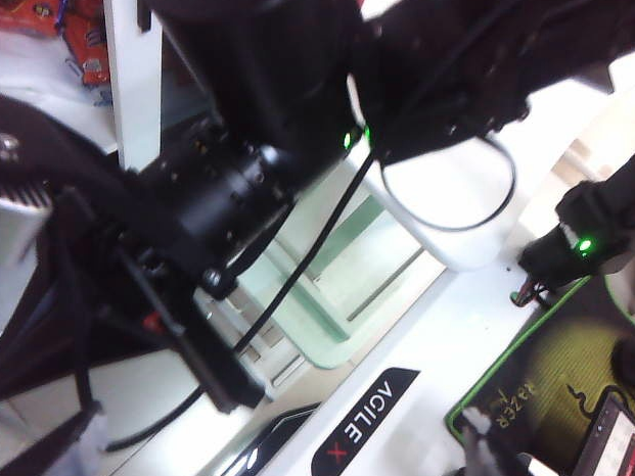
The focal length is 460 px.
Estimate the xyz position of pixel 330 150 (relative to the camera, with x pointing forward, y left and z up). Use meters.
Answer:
(0.205, -0.006, 0.039)

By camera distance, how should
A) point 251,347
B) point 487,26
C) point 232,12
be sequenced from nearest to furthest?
point 232,12, point 487,26, point 251,347

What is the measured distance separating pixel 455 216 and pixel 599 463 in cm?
25.7

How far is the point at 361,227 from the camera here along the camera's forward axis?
0.81m

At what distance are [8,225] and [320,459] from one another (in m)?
0.30

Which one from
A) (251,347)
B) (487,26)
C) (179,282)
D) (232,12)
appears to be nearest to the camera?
(232,12)

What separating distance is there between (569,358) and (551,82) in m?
0.38

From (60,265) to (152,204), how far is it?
1.88 inches

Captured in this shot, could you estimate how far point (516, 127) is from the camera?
60.2 centimetres

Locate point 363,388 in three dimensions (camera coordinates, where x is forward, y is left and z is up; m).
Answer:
(0.408, -0.041, -0.133)

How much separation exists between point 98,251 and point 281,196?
8.1 centimetres

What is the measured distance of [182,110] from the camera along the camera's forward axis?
84.4cm

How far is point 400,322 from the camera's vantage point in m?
0.46

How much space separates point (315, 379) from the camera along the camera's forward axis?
117.2 cm

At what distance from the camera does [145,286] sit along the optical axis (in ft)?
0.62

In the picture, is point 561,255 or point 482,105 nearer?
point 482,105

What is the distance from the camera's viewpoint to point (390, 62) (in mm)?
182

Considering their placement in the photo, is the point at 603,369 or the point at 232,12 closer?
the point at 232,12

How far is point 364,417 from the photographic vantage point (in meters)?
0.40

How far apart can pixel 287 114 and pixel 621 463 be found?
0.42 meters

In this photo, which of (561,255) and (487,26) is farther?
(561,255)

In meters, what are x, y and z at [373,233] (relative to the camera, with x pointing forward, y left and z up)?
(0.937, -0.114, 0.009)

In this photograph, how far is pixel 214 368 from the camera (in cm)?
17.8
